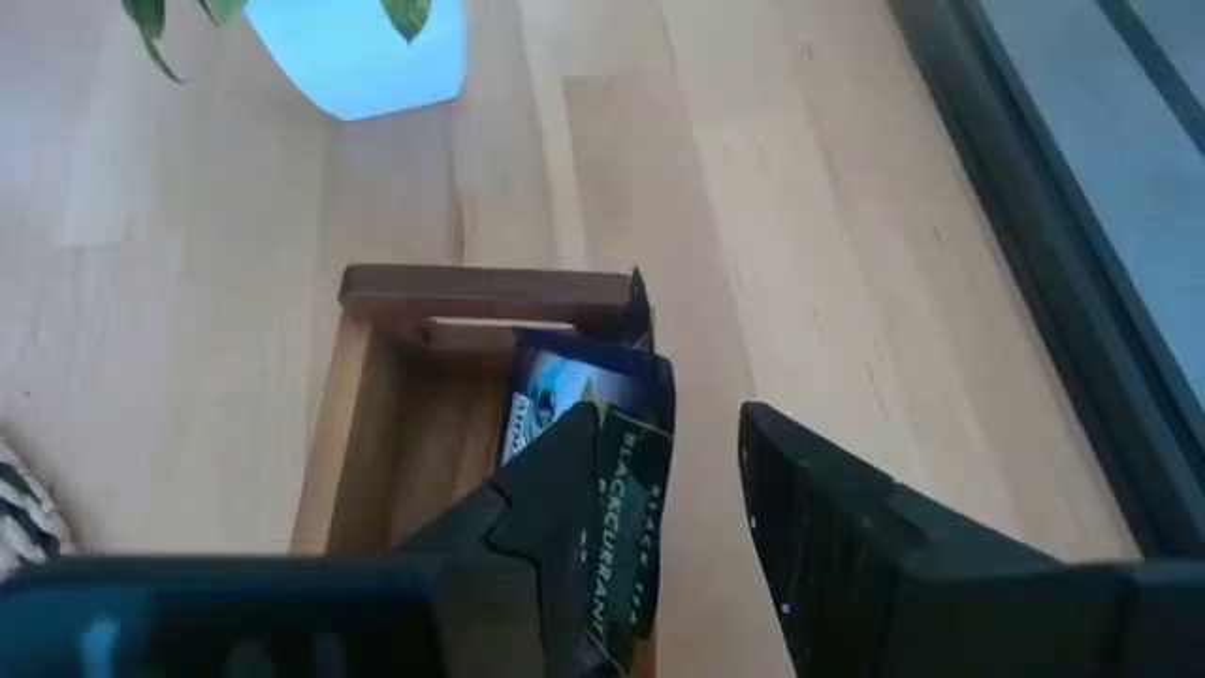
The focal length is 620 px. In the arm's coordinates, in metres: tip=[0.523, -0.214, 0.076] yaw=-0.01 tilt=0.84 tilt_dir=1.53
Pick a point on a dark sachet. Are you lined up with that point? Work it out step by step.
Dark sachet: pixel (612, 452)
Where the gripper would land if lowered straight down: (657, 445)
Gap right in the image: about -0.008 m
Gap up in the image: about -0.001 m
Image right, in the arm's axes = (cos(yaw), sin(yaw)) = (cos(-0.01), sin(-0.01)) = (1.000, -0.010)
Image up, in the arm's axes = (-sin(yaw), cos(yaw)) = (0.010, 1.000)
Move = gap right * image right + gap up * image up = -0.008 * (1.000, -0.010) + (-0.001) * (0.010, 1.000) = (-0.008, -0.001) m
Target = tip + move = (0.523, -0.214) + (-0.008, -0.001) = (0.515, -0.215) m
Distance to move = sqrt((-0.008)^2 + (-0.001)^2) = 0.008 m
Lined up (within 0.02 m)? 0.008 < 0.02, so yes
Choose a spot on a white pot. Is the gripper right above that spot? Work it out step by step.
White pot: pixel (358, 55)
Where the gripper would land if lowered straight down: (657, 445)
Gap right in the image: about -0.091 m
Gap up in the image: about 0.145 m
Image right, in the arm's axes = (cos(yaw), sin(yaw)) = (cos(-0.01), sin(-0.01)) = (1.000, -0.010)
Image up, in the arm's axes = (-sin(yaw), cos(yaw)) = (0.010, 1.000)
Move = gap right * image right + gap up * image up = -0.091 * (1.000, -0.010) + 0.145 * (0.010, 1.000) = (-0.090, 0.146) m
Target = tip + move = (0.523, -0.214) + (-0.090, 0.146) = (0.433, -0.068) m
Distance to move = sqrt((-0.090)^2 + 0.146^2) = 0.172 m
Lined up (within 0.02 m)? 0.172 >= 0.02, so no
